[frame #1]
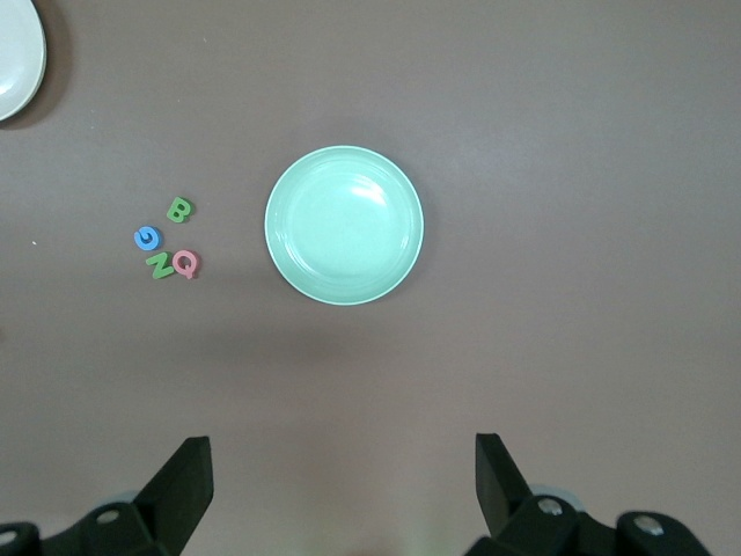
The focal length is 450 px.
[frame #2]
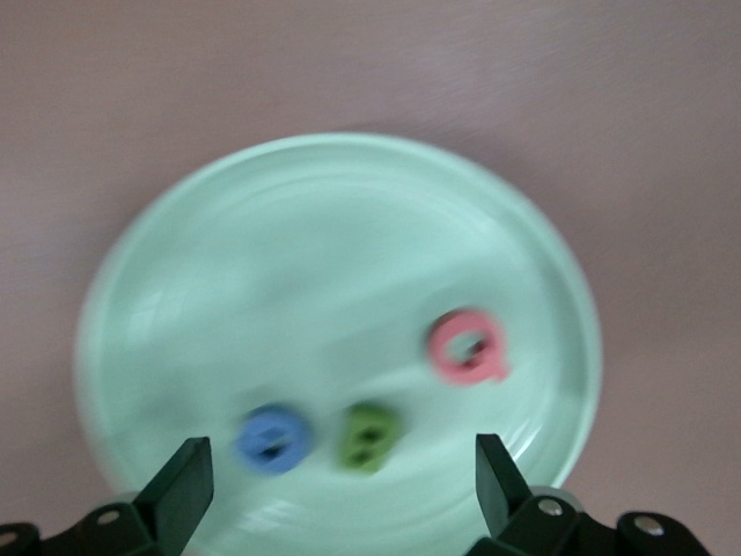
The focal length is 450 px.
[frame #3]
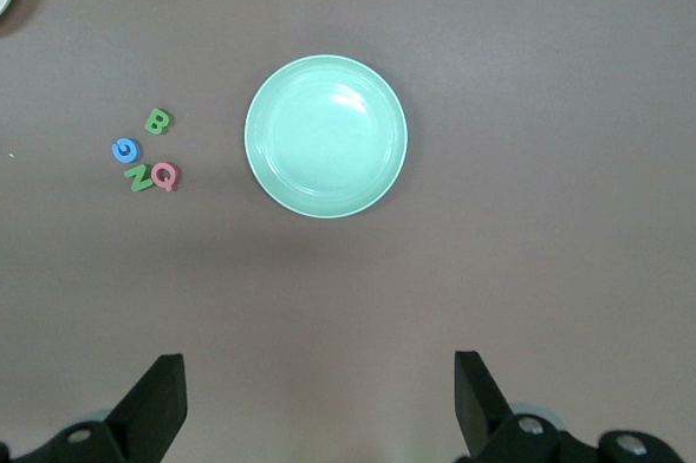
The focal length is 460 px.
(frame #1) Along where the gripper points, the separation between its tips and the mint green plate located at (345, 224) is 42.9 cm.
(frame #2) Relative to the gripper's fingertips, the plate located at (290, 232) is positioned 2.1 cm left, 7.6 cm up and 2.3 cm forward.
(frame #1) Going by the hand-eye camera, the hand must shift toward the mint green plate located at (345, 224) up.
